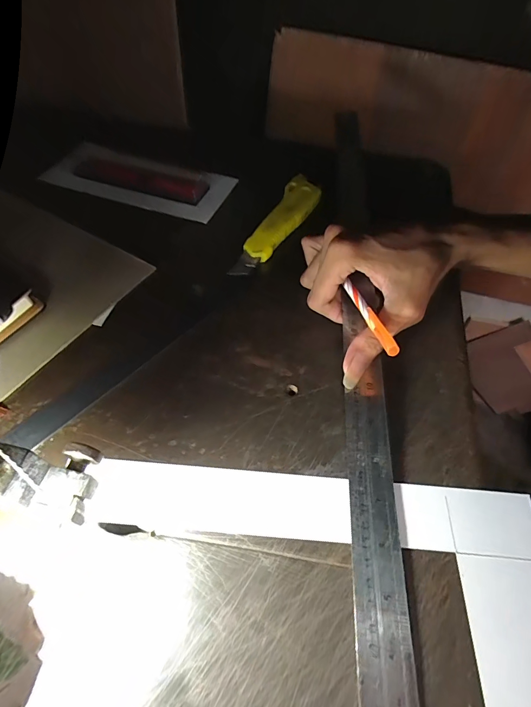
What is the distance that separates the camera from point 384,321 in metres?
0.26

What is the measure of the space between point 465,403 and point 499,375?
1002 millimetres

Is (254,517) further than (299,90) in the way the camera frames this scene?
No

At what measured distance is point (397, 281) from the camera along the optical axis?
0.26m

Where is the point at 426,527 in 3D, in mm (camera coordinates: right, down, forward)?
(98, 106, 222)

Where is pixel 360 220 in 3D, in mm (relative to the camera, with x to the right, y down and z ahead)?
(154, -216, 593)

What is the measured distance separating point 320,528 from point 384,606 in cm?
5.0

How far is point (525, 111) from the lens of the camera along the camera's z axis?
2.181 ft

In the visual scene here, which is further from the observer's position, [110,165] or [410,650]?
[110,165]

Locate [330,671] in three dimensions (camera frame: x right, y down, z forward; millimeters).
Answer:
(33, 160, 184)

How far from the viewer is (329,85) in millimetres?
761

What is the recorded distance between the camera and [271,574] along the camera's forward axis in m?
0.21

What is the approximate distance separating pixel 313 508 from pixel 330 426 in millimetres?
57

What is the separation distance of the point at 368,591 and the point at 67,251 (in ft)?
1.22

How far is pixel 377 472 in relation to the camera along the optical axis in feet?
0.78

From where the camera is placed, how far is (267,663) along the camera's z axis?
0.18m

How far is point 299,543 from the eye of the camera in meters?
0.22

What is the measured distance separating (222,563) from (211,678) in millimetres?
49

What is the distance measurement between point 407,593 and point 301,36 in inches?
33.30

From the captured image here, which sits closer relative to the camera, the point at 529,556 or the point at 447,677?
the point at 447,677

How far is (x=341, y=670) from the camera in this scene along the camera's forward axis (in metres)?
0.18

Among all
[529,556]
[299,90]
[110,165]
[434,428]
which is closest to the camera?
[529,556]

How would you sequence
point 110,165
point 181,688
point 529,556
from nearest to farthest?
point 181,688 < point 529,556 < point 110,165
